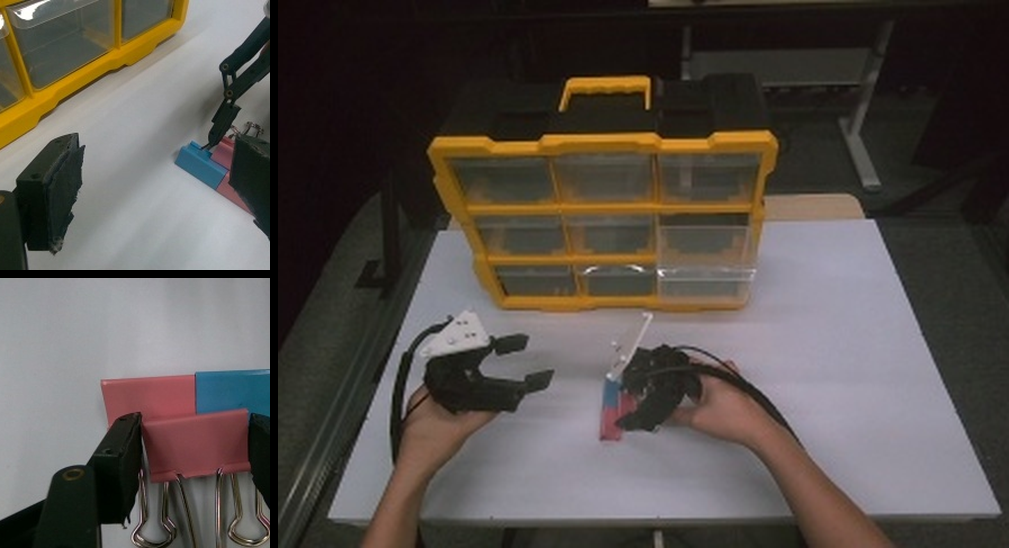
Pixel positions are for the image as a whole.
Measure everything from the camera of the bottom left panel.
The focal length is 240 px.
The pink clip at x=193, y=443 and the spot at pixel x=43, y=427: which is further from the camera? spot at pixel x=43, y=427
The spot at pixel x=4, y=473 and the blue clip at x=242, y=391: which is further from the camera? spot at pixel x=4, y=473
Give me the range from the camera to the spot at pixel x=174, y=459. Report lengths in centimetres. 8.5
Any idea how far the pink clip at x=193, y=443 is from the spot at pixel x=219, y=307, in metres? 0.088
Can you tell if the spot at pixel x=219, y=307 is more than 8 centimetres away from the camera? Yes
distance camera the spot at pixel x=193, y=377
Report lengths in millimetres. 99
